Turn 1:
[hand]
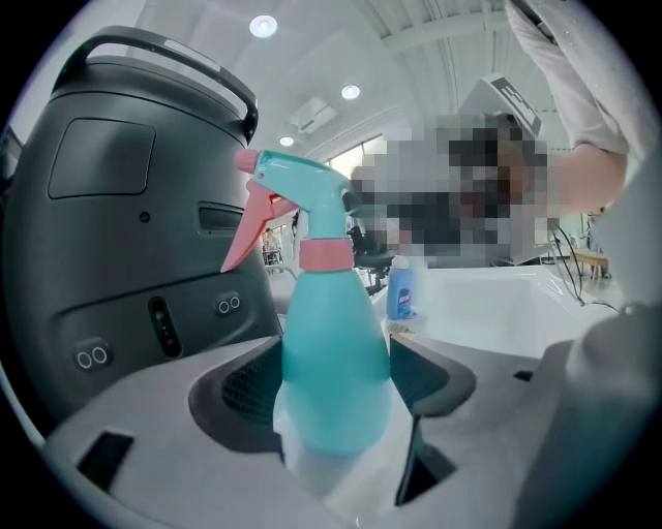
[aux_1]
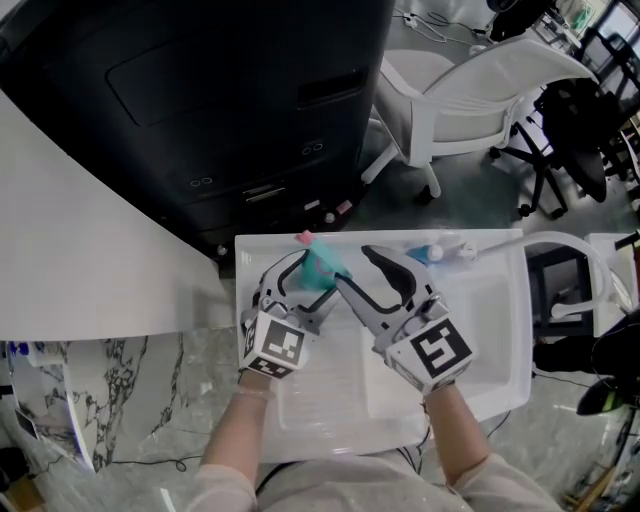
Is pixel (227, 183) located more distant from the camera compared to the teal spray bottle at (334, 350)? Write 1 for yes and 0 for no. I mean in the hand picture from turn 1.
1
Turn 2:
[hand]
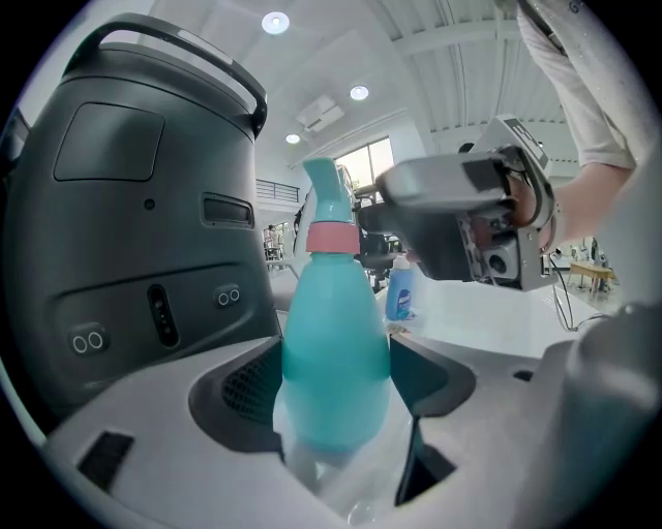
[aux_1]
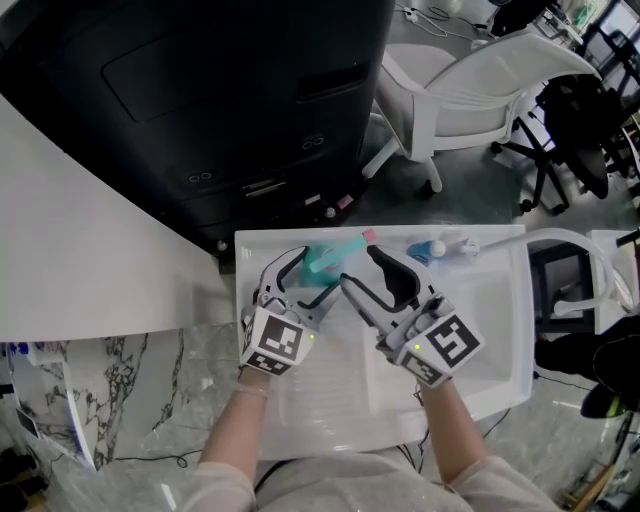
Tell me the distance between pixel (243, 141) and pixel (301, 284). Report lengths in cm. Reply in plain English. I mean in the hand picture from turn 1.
Between pixel (243, 141) and pixel (301, 284), the distance is 46.4 cm.
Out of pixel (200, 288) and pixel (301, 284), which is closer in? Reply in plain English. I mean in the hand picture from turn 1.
Pixel (200, 288) and pixel (301, 284) differ in depth, and the closer of them is pixel (301, 284).
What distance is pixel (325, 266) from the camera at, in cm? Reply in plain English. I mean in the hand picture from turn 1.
Seen from the camera, pixel (325, 266) lies at a depth of 7.3 cm.
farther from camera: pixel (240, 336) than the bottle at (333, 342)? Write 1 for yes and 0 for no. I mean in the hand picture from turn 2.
1
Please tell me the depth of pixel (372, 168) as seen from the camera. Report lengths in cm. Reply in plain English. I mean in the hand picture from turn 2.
Looking through the camera, pixel (372, 168) is about 474.6 cm away.
